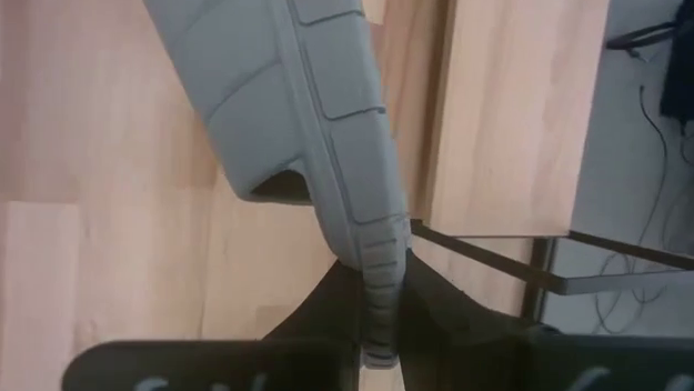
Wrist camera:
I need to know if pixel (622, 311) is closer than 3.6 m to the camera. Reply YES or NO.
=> YES
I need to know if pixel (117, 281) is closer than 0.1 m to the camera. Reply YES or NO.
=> NO
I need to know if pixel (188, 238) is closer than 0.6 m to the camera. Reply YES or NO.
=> YES
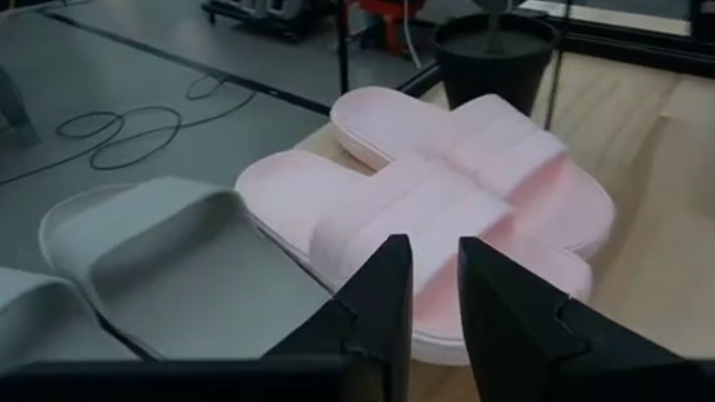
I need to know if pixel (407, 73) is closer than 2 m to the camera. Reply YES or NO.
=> NO
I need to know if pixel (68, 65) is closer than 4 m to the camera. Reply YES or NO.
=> YES
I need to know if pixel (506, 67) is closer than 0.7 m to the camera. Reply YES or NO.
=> YES
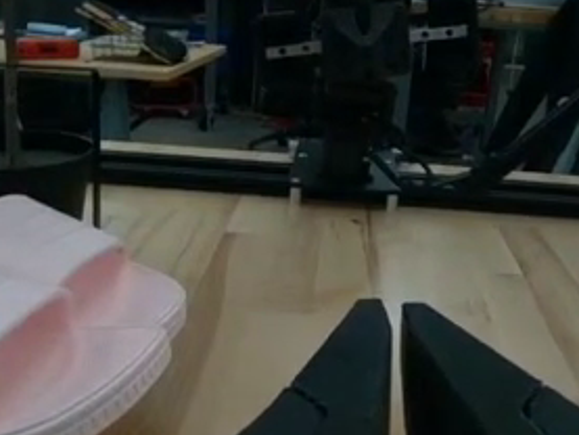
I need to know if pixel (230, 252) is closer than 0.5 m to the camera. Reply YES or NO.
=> NO
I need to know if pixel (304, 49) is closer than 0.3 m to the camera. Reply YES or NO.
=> NO
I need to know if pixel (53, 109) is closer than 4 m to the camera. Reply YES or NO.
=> YES
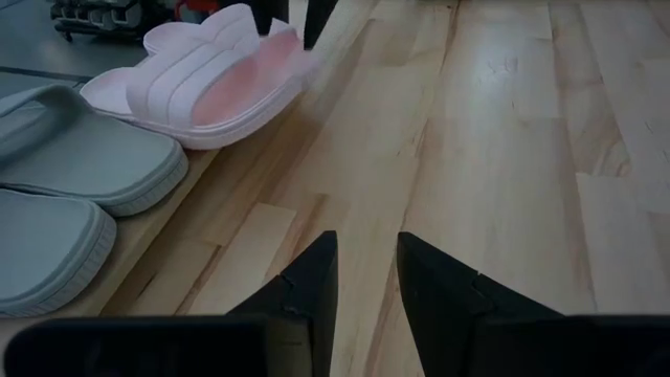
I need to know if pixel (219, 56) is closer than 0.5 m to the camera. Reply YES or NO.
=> YES
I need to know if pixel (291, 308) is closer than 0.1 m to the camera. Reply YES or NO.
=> YES
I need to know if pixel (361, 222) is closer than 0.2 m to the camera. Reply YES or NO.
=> NO
